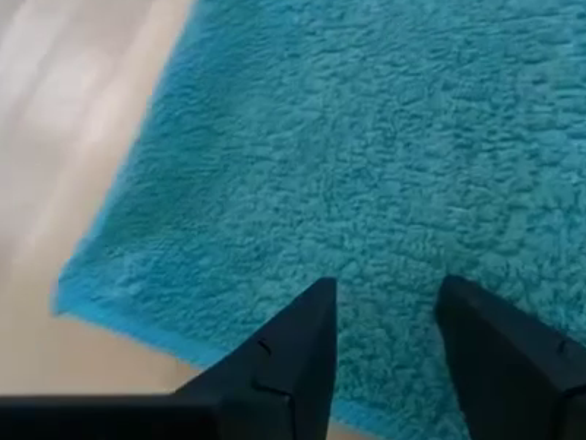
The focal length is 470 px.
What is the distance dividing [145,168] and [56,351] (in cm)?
7.1

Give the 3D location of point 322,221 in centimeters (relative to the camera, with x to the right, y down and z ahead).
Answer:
(0.8, 0.0, 12.5)

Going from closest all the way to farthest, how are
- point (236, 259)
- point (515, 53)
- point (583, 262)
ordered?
point (583, 262)
point (515, 53)
point (236, 259)

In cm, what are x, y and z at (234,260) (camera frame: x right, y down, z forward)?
(-1.6, 1.1, 13.4)

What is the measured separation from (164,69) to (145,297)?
0.08 meters

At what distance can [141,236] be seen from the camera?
0.15 metres

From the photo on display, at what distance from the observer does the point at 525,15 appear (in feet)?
0.37

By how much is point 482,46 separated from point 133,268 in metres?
0.12

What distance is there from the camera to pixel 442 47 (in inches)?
4.82

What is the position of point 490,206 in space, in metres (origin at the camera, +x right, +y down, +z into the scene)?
(0.045, -0.003, 0.105)

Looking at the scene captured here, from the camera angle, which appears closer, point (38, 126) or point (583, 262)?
point (583, 262)

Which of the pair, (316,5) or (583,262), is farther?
(316,5)

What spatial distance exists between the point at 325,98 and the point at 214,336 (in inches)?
2.86

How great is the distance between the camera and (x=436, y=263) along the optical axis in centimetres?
10.8

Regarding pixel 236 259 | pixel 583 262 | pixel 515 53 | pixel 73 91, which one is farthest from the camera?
pixel 73 91

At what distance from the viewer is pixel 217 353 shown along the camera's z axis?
12.8cm

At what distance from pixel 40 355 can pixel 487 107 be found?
6.48 inches

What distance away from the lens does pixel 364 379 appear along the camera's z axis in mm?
108

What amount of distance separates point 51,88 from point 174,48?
7.9 centimetres

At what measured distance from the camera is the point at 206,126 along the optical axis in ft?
0.49

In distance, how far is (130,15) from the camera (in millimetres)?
198

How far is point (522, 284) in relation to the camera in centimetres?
9.7

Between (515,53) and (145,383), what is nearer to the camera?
(515,53)
